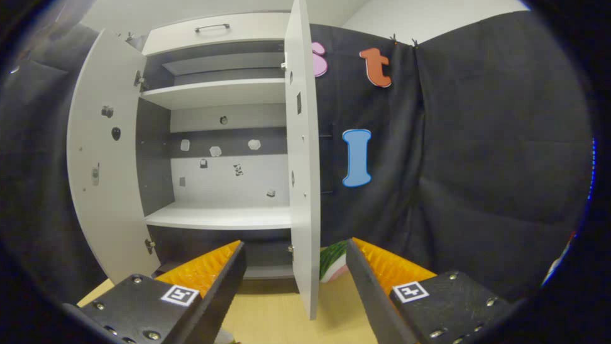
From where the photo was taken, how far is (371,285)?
0.089m

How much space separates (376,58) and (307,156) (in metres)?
0.980

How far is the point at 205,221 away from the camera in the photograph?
55.6 centimetres

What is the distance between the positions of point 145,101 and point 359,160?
3.121 feet

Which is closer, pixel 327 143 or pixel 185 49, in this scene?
pixel 185 49

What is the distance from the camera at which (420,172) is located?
3.416 feet

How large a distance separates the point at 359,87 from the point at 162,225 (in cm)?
105.5

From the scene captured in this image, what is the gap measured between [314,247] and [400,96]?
101.9 centimetres

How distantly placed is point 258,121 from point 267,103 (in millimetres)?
93

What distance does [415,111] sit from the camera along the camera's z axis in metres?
0.962

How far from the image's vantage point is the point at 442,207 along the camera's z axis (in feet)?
2.986

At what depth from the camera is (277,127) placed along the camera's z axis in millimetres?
802

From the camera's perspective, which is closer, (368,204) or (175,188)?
(175,188)

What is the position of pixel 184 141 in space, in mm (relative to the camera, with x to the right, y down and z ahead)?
(-506, -141, 726)

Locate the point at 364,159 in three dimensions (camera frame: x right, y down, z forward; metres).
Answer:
(0.291, -0.068, 0.963)

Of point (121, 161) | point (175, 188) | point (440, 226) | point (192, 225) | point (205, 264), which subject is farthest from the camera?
point (440, 226)

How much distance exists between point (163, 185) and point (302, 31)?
750 millimetres

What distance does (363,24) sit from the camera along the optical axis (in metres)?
1.400

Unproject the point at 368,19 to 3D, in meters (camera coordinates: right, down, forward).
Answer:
(0.635, -1.620, 1.324)

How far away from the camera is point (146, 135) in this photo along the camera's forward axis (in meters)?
0.509

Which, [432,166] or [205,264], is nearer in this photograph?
[205,264]

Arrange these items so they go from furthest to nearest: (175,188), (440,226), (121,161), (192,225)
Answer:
1. (440,226)
2. (175,188)
3. (192,225)
4. (121,161)

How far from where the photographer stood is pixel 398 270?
9.8 centimetres
